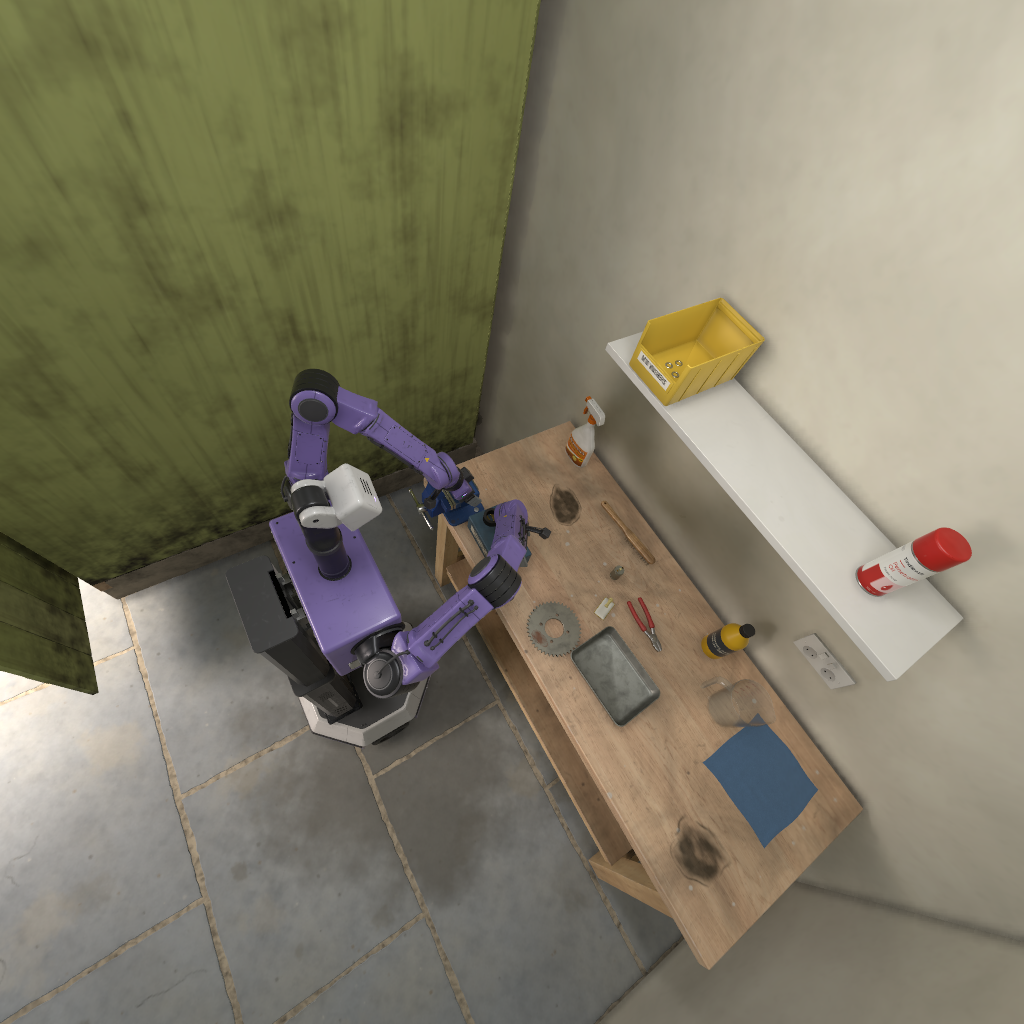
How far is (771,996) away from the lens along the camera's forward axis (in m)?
1.38

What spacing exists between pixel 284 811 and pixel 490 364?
2.05 meters

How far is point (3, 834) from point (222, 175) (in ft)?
7.48

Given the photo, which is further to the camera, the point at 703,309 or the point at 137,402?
the point at 137,402

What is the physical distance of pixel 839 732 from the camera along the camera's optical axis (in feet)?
4.40

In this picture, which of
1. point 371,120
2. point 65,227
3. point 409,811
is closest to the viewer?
point 65,227

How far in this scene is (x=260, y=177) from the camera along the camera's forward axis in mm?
1134

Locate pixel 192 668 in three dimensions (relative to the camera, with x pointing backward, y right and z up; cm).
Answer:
(-204.3, -134.4, -65.8)

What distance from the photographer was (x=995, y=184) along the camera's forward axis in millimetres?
699

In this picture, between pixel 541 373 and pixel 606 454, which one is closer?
pixel 606 454

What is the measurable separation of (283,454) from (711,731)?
5.879 ft

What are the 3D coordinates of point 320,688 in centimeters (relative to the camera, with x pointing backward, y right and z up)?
(-135.7, -53.5, -49.3)

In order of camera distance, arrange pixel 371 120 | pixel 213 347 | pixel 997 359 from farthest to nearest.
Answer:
1. pixel 213 347
2. pixel 371 120
3. pixel 997 359

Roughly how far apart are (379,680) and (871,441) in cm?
110.3

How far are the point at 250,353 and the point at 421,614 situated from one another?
132.4 centimetres

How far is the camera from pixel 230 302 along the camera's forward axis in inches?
52.49

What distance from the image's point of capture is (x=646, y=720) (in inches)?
54.27

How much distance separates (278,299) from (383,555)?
131.5cm

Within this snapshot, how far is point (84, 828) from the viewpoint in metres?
1.74

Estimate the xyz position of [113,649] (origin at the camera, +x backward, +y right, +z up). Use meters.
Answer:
(-2.030, -1.666, -0.575)

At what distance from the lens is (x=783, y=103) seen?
0.88 m

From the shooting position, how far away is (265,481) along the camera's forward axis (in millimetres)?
2003

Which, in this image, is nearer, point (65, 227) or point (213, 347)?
point (65, 227)
